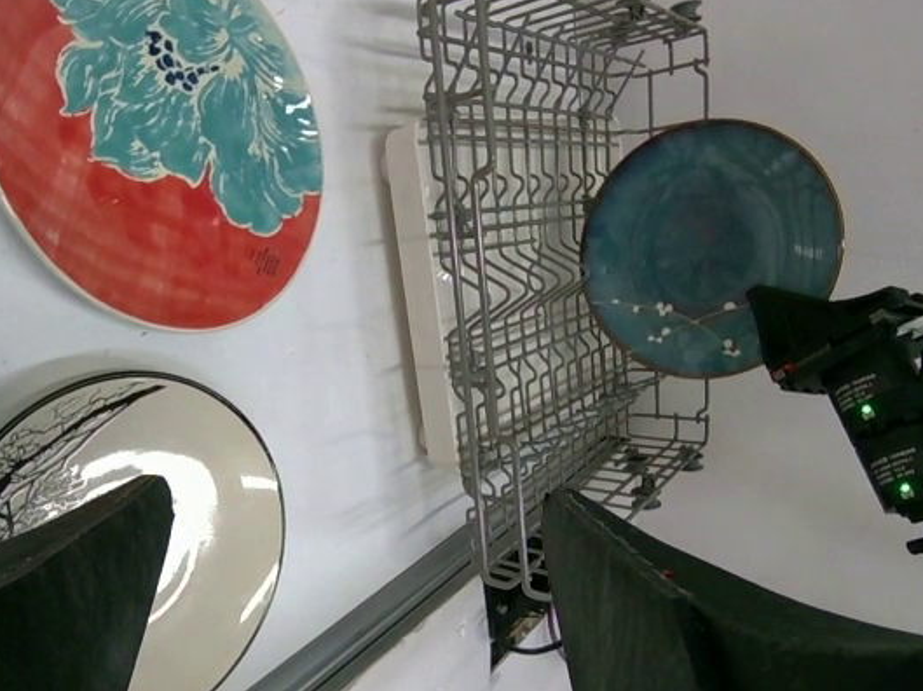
**Question:** which way from the teal flower are the jaws in the image, right or left?
**Answer:** right

**Question:** Would 80cm of travel straight ahead put the fingertips short of the teal flower? Write 1 for yes and 0 for no.
**Answer:** 0

